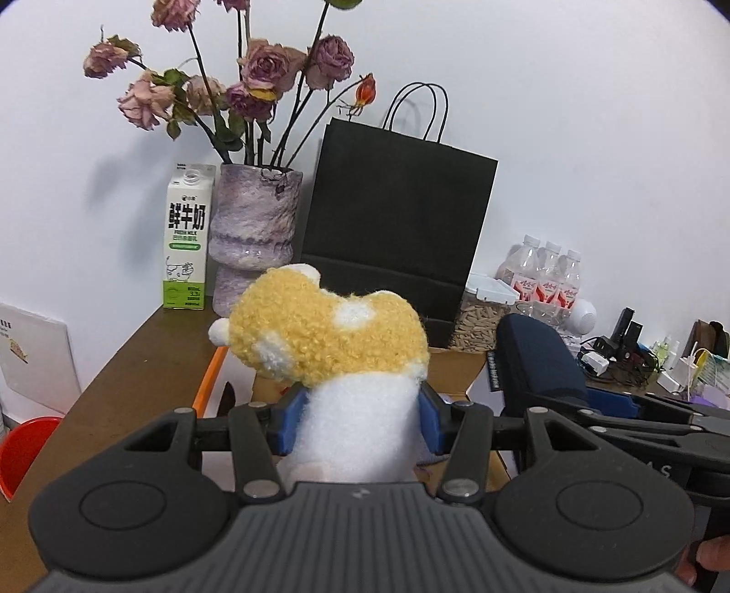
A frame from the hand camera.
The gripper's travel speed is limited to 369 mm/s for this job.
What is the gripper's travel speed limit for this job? 369 mm/s
In this picture, how far from the camera is the black paper bag at <397, 215> (millimeters)? Answer in JSON. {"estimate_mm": 478}
Which is nearer to the camera, would you say: the brown desk at <132, 365> or the surface at <314, 288>? Answer in JSON. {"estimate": "surface at <314, 288>"}
Work out how far the plush toy at <329, 338> is from the camera's viewpoint. Measure in millimeters. Answer in JSON. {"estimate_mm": 143}
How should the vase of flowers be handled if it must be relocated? Hold the vase firmly by its body and keep it upright, avoiding contact with the delicate blooms.
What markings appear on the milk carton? The carton bears large Chinese characters, the English words "FRESH MILK" and a green area near its base.
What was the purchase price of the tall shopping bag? The photo cannot show its price.
Which has the larger depth value, the surface at <453, 156> or the surface at <134, 299>? Answer in JSON. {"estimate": "surface at <134, 299>"}
